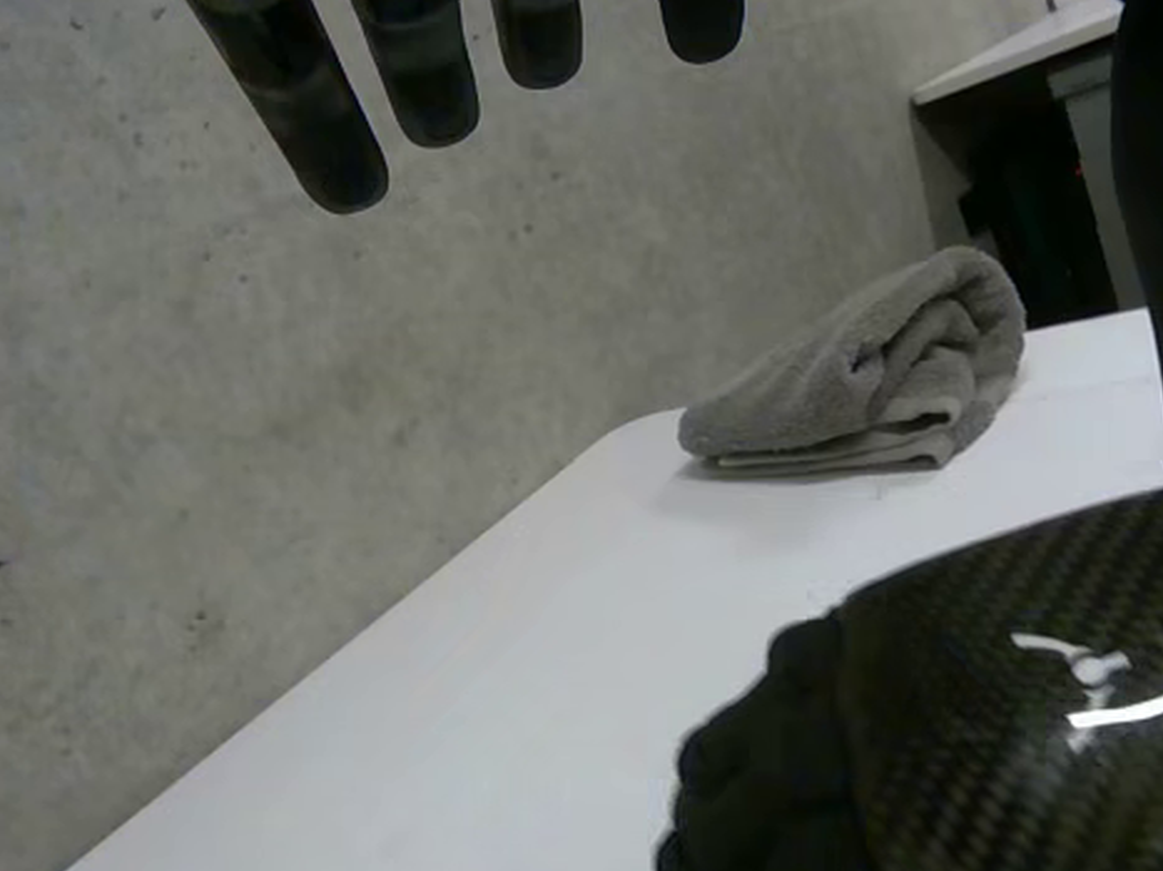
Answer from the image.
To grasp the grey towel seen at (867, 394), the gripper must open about 104 mm.
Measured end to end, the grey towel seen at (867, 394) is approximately 204 mm.
